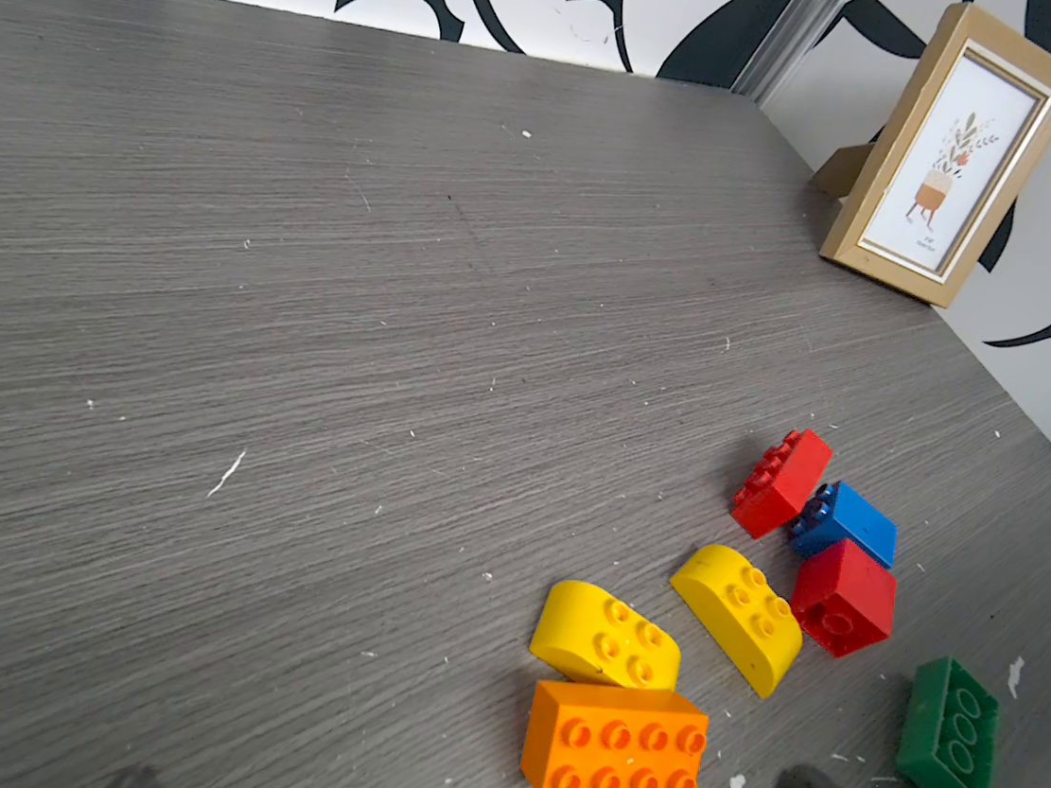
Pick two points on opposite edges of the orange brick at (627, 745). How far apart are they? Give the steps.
True size ~ 6.6 cm
Edges: (525, 739), (703, 750)
Size in pixels = sqrt((703 - 525)**2 + (750 - 739)**2) = 178 px
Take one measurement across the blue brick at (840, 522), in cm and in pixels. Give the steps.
True size ~ 5.1 cm
Edges: (800, 517), (896, 529)
Size in pixels = sqrt((896 - 800)**2 + (529 - 517)**2) = 97 px
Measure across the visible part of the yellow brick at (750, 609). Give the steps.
True size ~ 3.6 cm
Edges: (715, 637), (773, 592)
Size in pixels = sqrt((773 - 715)**2 + (637 - 592)**2) = 73 px
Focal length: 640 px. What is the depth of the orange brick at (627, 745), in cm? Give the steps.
Distance from the camera = focal length * true size / size in pixels = 640 * 6.6 / 178 = 23.7 cm
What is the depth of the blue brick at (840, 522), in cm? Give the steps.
Distance from the camera = focal length * true size / size in pixels = 640 * 5.1 / 97 = 33.6 cm
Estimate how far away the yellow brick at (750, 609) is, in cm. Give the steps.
Distance from the camera = focal length * true size / size in pixels = 640 * 3.6 / 73 = 31.6 cm
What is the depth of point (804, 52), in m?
0.723
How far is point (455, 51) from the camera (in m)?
0.518
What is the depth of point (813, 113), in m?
0.722
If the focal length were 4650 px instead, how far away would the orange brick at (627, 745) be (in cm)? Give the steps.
Distance from the camera = focal length * true size / size in pixels = 4650 * 6.6 / 178 = 172.4 cm
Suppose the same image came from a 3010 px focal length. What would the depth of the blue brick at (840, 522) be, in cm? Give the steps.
Distance from the camera = focal length * true size / size in pixels = 3010 * 5.1 / 97 = 158.3 cm
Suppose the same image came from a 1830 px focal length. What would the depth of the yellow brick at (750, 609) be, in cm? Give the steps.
Distance from the camera = focal length * true size / size in pixels = 1830 * 3.6 / 73 = 90.2 cm
